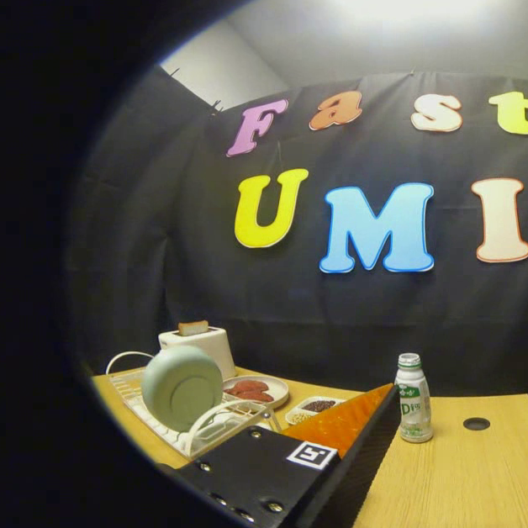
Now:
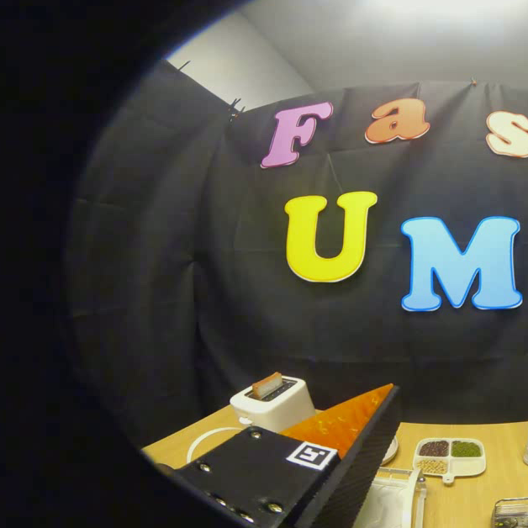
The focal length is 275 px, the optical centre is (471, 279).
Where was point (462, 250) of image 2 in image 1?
[376, 214]
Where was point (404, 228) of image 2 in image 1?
[328, 197]
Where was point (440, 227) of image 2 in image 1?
[359, 195]
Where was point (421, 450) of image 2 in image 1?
[306, 405]
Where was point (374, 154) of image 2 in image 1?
[314, 138]
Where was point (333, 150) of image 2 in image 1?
[284, 138]
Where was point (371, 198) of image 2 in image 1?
[303, 173]
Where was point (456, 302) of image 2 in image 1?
[368, 264]
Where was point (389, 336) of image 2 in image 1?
[309, 298]
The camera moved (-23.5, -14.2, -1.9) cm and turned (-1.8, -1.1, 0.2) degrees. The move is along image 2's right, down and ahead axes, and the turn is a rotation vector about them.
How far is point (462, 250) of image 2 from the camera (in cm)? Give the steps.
Same point in image 1: (376, 214)
Lens distortion: too large to triangulate
Depth by eye ≈ 76.5 cm
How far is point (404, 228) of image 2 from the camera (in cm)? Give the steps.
Same point in image 1: (328, 197)
Lens distortion: too large to triangulate
Depth by eye ≈ 74.5 cm
